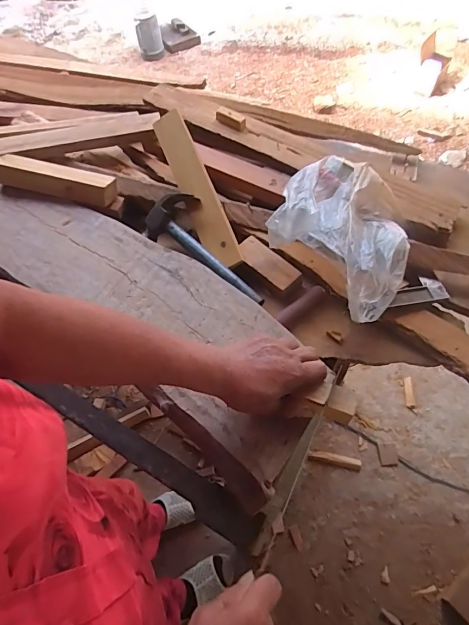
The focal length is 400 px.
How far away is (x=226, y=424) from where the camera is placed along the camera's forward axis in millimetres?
443

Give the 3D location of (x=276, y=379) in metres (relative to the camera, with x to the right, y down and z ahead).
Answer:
(0.043, 0.068, 0.408)

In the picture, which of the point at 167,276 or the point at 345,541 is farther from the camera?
the point at 345,541

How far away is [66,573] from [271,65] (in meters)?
2.849

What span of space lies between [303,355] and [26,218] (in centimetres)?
48.8

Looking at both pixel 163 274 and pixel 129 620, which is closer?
pixel 129 620

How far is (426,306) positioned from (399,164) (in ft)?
0.952

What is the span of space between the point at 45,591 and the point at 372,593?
107.0 cm

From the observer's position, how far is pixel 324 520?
1.070 m

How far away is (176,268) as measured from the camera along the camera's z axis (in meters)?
0.572

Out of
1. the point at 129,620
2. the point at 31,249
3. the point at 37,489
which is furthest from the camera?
the point at 31,249

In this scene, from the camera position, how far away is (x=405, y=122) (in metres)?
2.097

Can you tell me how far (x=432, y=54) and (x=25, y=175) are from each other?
235.5 centimetres

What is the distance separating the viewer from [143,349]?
0.337m

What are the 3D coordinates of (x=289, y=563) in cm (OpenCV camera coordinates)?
(14.1, 64.3, 102.3)

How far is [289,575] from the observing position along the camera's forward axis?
100.8 centimetres

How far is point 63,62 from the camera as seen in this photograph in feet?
3.201

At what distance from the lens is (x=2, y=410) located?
0.210 metres

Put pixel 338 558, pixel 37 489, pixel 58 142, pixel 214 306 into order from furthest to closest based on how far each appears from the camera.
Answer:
1. pixel 338 558
2. pixel 58 142
3. pixel 214 306
4. pixel 37 489

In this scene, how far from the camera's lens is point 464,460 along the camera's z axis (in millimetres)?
1128

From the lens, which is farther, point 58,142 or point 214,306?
point 58,142

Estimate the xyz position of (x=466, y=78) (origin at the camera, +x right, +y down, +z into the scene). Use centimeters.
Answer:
(132.3, -133.4, 229.9)

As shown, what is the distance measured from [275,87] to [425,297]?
2249mm
